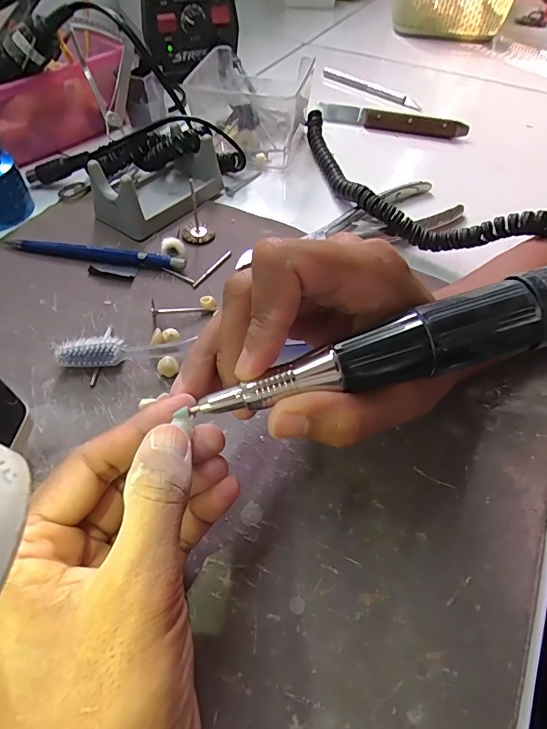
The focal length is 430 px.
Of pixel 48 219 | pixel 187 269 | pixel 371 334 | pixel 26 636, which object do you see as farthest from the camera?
pixel 48 219

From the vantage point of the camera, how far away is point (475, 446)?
0.222m

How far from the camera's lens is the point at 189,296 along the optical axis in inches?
11.48

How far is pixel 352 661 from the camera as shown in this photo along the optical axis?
159mm

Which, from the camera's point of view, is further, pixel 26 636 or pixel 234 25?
pixel 234 25

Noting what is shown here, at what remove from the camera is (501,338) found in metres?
0.147

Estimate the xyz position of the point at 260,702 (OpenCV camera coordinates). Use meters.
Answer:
(-0.005, 0.127, 0.150)

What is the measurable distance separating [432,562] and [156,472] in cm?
13.2

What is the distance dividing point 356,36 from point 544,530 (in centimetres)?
78.8

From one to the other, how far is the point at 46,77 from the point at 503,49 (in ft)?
1.992

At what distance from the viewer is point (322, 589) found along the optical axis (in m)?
0.176

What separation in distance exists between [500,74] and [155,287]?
1.816 feet

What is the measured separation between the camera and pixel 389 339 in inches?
5.88

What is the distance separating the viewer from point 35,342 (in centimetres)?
26.2

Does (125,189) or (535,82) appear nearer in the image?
(125,189)

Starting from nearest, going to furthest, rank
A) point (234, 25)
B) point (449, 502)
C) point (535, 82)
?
point (449, 502) → point (234, 25) → point (535, 82)

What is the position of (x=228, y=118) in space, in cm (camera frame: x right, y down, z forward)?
(-4.2, -23.0, 42.1)

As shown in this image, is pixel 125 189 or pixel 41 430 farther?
pixel 125 189

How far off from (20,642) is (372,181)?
542 millimetres

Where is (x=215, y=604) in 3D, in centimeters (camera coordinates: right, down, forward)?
(-2.4, 10.1, 17.1)

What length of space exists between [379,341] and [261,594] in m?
0.116

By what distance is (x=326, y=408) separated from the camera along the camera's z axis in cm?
14.8

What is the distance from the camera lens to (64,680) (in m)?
0.097
